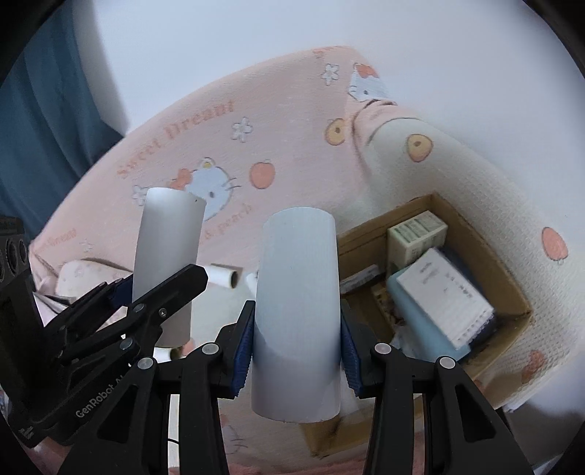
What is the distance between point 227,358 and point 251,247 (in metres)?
0.518

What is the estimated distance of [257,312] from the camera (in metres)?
0.102

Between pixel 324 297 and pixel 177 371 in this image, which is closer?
pixel 177 371

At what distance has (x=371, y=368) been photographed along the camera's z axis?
6.7cm

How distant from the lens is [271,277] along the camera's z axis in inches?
4.07

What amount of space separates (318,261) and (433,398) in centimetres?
7.7

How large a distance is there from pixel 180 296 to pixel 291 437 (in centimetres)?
34.1

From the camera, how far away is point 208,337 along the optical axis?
0.450 meters

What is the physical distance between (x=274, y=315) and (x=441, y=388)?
7.3cm

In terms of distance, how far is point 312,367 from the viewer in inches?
3.30

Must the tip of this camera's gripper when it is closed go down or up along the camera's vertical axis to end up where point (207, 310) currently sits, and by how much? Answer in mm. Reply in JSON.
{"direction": "down", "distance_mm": 119}

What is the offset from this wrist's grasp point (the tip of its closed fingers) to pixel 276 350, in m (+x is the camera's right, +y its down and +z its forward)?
(-0.007, 0.008, -0.041)

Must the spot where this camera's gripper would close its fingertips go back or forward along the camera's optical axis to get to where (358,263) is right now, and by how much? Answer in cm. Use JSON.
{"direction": "forward", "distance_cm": 20.6}

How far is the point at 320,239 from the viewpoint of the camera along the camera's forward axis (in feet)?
0.359

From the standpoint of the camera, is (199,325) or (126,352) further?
(199,325)

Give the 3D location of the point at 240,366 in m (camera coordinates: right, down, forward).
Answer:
(-0.019, 0.044, 0.072)

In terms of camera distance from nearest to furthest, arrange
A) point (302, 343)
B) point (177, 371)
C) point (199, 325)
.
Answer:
1. point (177, 371)
2. point (302, 343)
3. point (199, 325)

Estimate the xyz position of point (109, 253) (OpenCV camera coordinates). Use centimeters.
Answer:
(-53.7, 2.4, 50.2)

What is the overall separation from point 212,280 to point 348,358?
502 mm

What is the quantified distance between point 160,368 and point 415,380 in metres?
0.091

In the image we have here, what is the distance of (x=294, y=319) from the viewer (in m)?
0.091

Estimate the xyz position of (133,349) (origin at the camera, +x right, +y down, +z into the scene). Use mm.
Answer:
(-71, 47, 74)

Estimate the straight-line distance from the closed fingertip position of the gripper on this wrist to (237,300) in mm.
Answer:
392

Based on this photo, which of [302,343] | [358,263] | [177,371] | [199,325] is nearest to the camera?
[177,371]

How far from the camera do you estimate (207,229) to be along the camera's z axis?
1.960 ft

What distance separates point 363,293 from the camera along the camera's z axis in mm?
402

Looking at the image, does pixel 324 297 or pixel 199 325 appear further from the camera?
pixel 199 325
